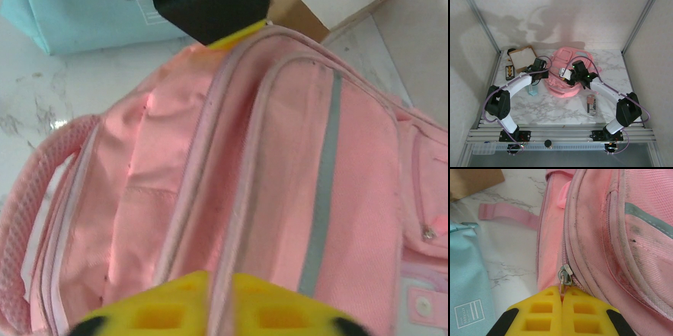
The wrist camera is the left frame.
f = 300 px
measured depth of the surface at 336,73:
7.7 inches
proximity winner the surface at 220,22 vs the surface at 63,37:
the surface at 220,22
est. distance the surface at 428,181 to the surface at 220,22:
8.7 inches
the surface at 7,300 depth (from camera):
5.6 inches
viewer distance to the surface at 428,181:
10.1 inches
